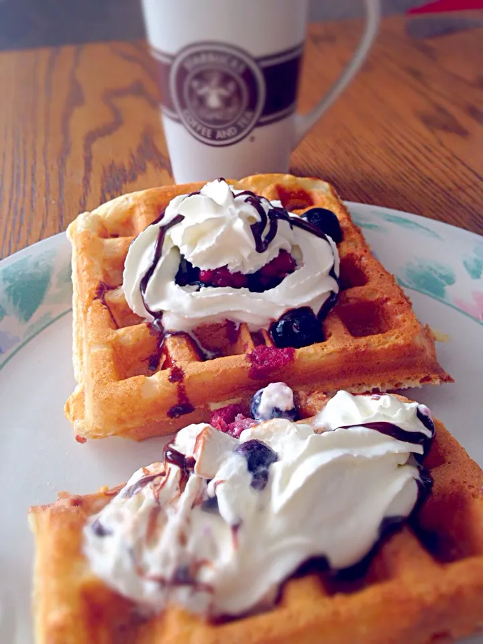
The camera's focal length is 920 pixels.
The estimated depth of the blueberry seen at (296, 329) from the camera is 0.264 metres.
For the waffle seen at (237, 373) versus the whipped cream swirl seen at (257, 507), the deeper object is the waffle.
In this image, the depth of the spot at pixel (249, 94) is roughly 0.306 metres.
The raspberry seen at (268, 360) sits 0.259 metres from the camera.
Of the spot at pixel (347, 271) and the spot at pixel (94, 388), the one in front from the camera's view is the spot at pixel (94, 388).
